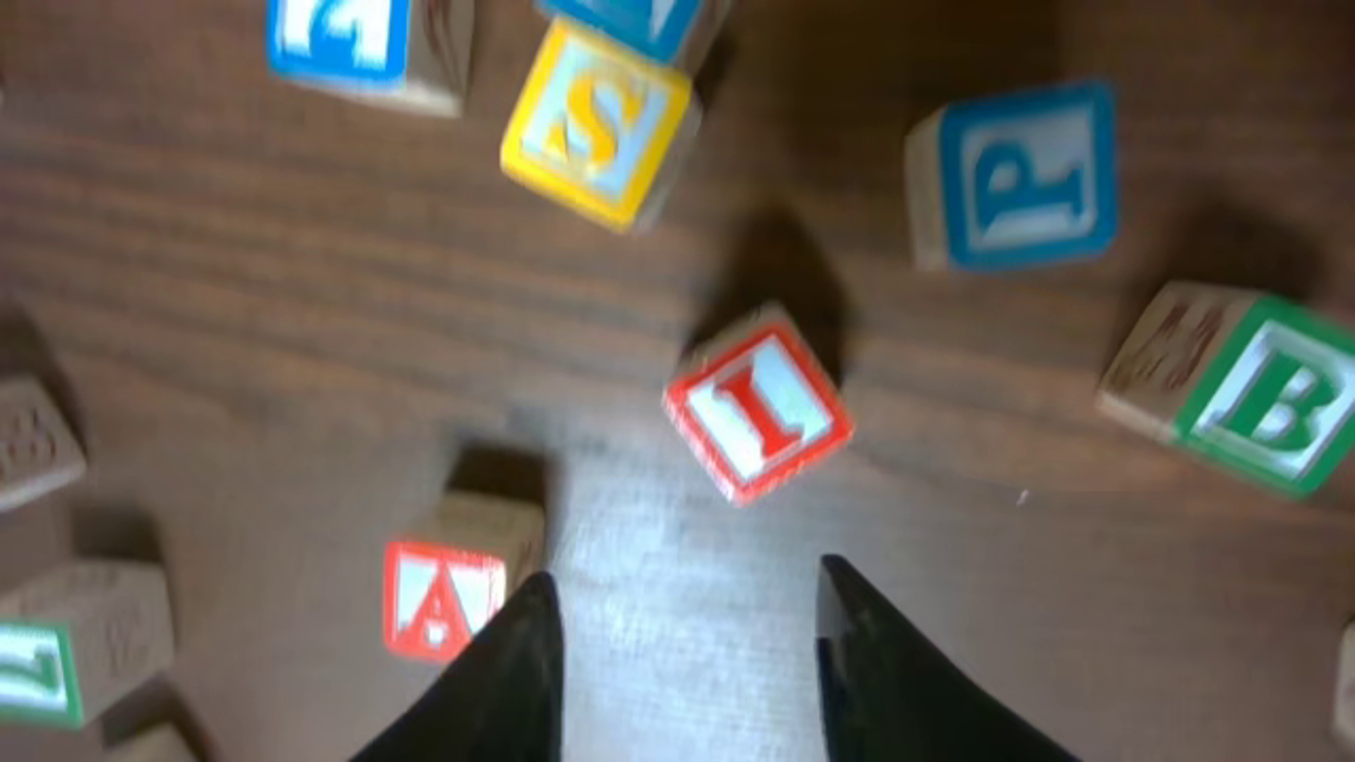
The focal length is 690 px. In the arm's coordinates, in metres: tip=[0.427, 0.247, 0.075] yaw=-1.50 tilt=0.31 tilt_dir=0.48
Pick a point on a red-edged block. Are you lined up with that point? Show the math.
Red-edged block: at (445, 581)
Going straight down, the gripper lands at: (711, 467)
Gap right in the picture ≈ -0.059 m
Gap up in the picture ≈ -0.021 m
Picture right, in the arm's axes = (cos(yaw), sin(yaw)) = (cos(-1.50), sin(-1.50)) = (0.071, -0.997)
Picture up, in the arm's axes = (-sin(yaw), cos(yaw)) = (0.997, 0.071)
Move = gap right × picture right + gap up × picture up = -0.059 × (0.071, -0.997) + (-0.021) × (0.997, 0.071) = (-0.025, 0.057) m
New position = tip + move = (0.427, 0.247) + (-0.025, 0.057) = (0.402, 0.304) m
Length of the move = √((-0.025)² + 0.057²) = 0.062 m
Lined up (within 0.02 m)? 0.062 ≥ 0.02, so no
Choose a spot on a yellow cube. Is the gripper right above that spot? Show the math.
Yellow cube: at (604, 123)
Going straight down, the gripper lands at: (711, 467)
Gap right in the picture ≈ -0.019 m
Gap up in the picture ≈ 0.078 m
Picture right, in the arm's axes = (cos(yaw), sin(yaw)) = (cos(-1.50), sin(-1.50)) = (0.071, -0.997)
Picture up, in the arm's axes = (-sin(yaw), cos(yaw)) = (0.997, 0.071)
Move = gap right × picture right + gap up × picture up = -0.019 × (0.071, -0.997) + 0.078 × (0.997, 0.071) = (0.076, 0.024) m
New position = tip + move = (0.427, 0.247) + (0.076, 0.024) = (0.503, 0.271) m
Length of the move = √(0.076² + 0.024²) = 0.080 m
Lined up (within 0.02 m)? 0.080 ≥ 0.02, so no
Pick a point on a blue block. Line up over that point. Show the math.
Blue block: at (335, 39)
Going straight down, the gripper lands at: (711, 467)
Gap right in the picture ≈ -0.073 m
Gap up in the picture ≈ 0.094 m
Picture right, in the arm's axes = (cos(yaw), sin(yaw)) = (cos(-1.50), sin(-1.50)) = (0.071, -0.997)
Picture up, in the arm's axes = (-sin(yaw), cos(yaw)) = (0.997, 0.071)
Move = gap right × picture right + gap up × picture up = -0.073 × (0.071, -0.997) + 0.094 × (0.997, 0.071) = (0.089, 0.079) m
New position = tip + move = (0.427, 0.247) + (0.089, 0.079) = (0.516, 0.326) m
Length of the move = √(0.089² + 0.079²) = 0.119 m
Lined up to begin with (within 0.02 m)? 0.119 ≥ 0.02, so no
